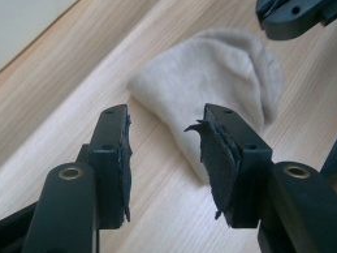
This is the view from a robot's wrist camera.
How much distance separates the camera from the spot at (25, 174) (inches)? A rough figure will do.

Its depth is about 6 inches.

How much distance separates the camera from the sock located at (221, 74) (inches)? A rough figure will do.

Its depth is about 8 inches.

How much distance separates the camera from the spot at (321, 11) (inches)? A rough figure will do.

Its depth is about 5 inches.

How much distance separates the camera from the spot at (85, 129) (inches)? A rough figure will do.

Its depth is about 7 inches.

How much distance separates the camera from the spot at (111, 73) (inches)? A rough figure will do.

Its depth is about 8 inches.

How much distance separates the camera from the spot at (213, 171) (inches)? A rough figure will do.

Its depth is about 4 inches.

